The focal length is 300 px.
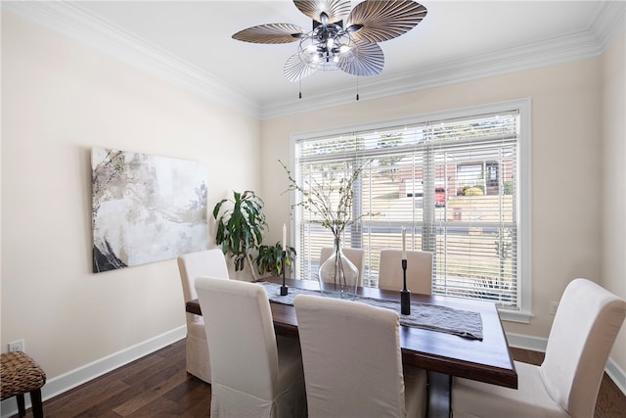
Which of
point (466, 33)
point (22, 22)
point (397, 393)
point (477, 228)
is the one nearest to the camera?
point (397, 393)

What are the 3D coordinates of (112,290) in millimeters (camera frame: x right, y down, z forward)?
(-1687, 685, 2508)

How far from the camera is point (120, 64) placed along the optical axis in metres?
2.55

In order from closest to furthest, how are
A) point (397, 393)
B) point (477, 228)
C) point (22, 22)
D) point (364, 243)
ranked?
point (397, 393) < point (22, 22) < point (477, 228) < point (364, 243)

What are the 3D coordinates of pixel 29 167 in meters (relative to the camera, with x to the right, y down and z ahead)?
(-1.93, -0.28, 2.02)

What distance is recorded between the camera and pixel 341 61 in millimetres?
2176

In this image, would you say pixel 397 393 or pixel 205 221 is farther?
pixel 205 221

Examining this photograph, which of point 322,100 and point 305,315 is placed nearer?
point 305,315

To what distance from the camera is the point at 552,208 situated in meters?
2.64

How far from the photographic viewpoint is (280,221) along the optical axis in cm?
411

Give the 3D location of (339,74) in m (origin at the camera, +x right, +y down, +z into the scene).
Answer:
(0.30, -1.47, 3.27)

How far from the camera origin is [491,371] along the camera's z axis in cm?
117

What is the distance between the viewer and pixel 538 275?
8.87 feet

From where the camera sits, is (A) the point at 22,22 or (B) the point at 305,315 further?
(A) the point at 22,22

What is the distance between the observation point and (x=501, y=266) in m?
2.88

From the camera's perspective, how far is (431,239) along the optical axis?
318 cm

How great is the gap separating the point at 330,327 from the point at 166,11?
96.3 inches

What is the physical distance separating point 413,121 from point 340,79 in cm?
95

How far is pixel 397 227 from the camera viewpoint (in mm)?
3371

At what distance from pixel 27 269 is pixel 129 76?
1720 millimetres

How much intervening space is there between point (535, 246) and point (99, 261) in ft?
12.3

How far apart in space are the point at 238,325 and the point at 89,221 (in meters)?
1.69

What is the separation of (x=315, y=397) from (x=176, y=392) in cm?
136
